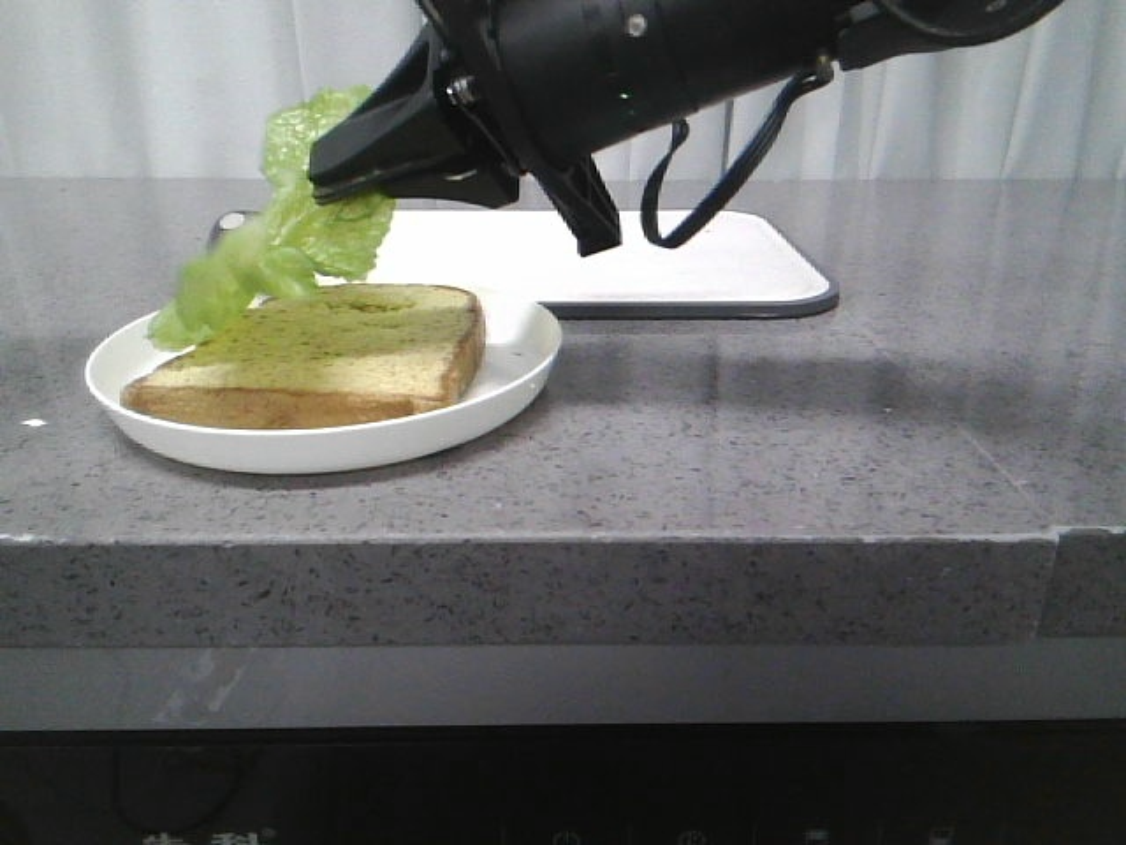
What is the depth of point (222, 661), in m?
0.30
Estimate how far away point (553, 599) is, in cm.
26.7
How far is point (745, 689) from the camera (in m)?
0.31
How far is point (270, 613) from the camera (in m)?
0.27
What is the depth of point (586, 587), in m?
0.27
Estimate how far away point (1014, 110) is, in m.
0.83
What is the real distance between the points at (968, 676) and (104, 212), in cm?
86.6
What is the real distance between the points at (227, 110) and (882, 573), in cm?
79.3
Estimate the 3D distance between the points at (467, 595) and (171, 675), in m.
0.12
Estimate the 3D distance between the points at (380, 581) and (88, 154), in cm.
76.9
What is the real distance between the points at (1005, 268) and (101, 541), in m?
0.85
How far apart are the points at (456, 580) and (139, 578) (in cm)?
9.6
